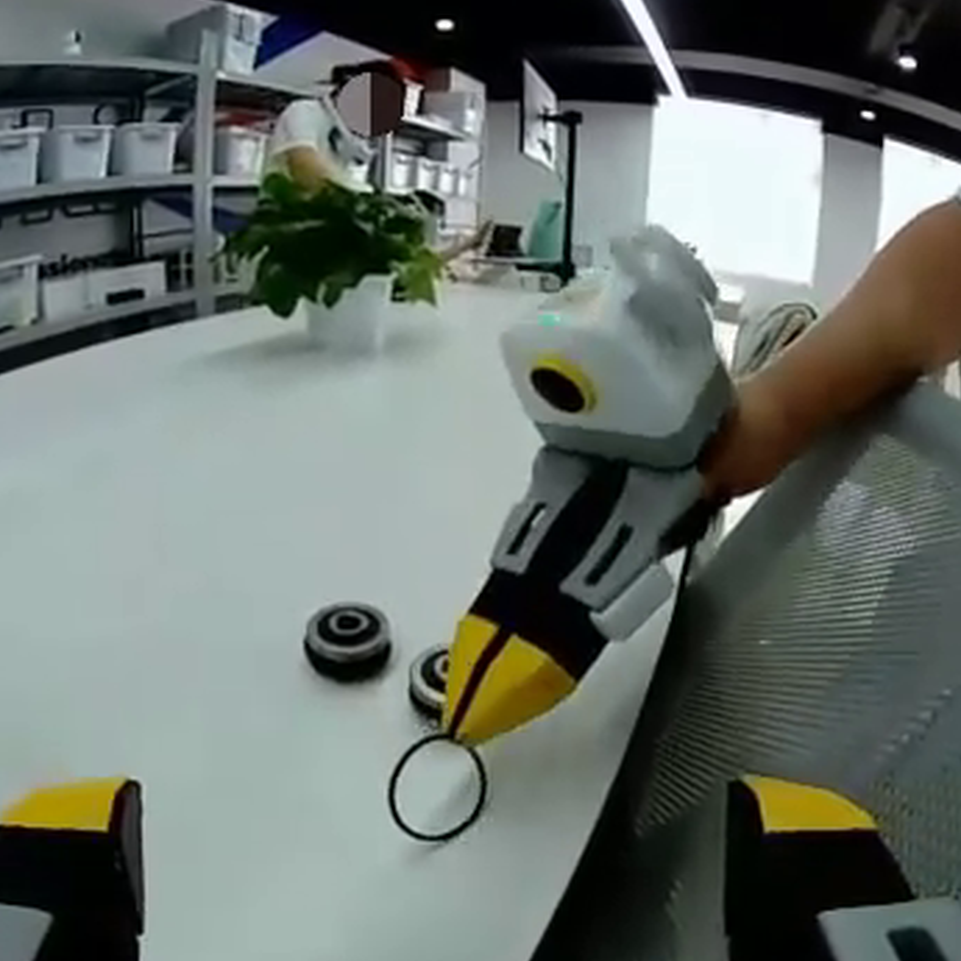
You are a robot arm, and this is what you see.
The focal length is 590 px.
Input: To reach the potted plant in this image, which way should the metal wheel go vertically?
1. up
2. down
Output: 1. up
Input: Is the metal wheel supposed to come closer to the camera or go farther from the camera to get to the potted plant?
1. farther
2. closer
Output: 1. farther
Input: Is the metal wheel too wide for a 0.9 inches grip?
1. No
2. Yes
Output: 2. Yes
